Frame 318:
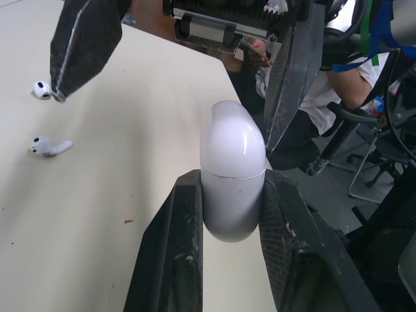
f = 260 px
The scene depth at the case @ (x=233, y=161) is 7.2 cm.
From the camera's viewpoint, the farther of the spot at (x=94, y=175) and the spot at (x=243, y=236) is the spot at (x=94, y=175).
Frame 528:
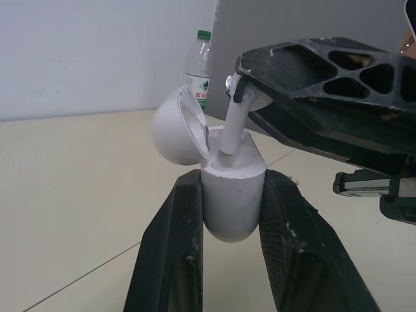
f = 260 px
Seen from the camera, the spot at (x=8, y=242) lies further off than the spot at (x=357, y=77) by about 15.2 cm.
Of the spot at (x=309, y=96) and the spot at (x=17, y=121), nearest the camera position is the spot at (x=309, y=96).
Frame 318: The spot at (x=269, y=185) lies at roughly 7.7 cm from the camera.
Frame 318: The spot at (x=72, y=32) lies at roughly 8.5 cm from the camera.
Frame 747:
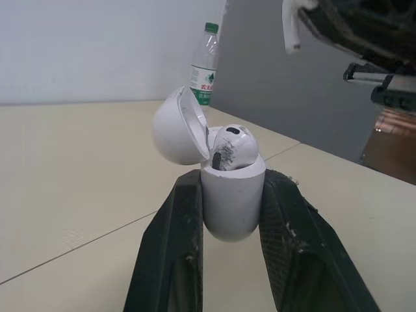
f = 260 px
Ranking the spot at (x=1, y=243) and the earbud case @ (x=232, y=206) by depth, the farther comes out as the spot at (x=1, y=243).
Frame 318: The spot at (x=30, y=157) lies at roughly 19.1 cm from the camera.
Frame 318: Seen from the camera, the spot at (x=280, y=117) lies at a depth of 9.4 cm.
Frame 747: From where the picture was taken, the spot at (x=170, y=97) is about 8.0 cm away.
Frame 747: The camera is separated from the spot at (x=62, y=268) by 19.2 cm.
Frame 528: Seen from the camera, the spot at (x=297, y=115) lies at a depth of 6.5 cm.
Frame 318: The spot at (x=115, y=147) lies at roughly 23.8 cm from the camera.
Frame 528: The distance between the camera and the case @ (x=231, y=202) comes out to 7.7 cm.
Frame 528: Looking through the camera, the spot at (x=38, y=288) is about 18.2 cm away.
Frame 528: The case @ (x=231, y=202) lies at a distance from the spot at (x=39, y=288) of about 18.6 cm.
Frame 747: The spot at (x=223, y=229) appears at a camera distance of 8.0 cm.
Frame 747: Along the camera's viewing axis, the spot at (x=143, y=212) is 27.1 cm out.
